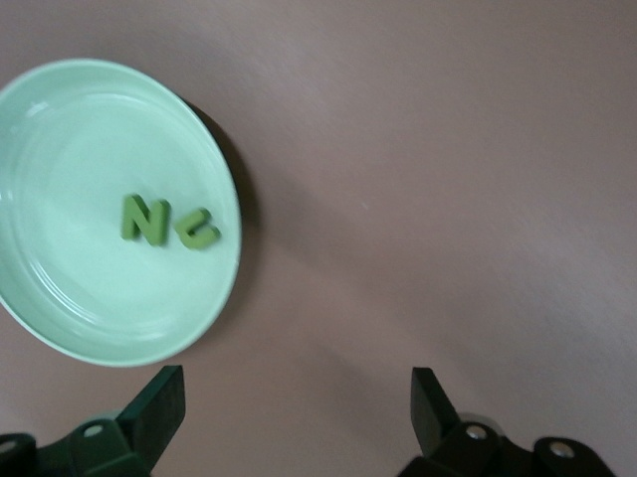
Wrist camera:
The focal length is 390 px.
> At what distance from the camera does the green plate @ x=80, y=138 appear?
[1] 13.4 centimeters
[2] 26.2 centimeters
2
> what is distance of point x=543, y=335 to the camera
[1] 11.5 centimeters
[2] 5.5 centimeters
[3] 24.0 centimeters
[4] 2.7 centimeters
3
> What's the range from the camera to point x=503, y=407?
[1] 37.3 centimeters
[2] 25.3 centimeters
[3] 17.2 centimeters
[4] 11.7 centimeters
2
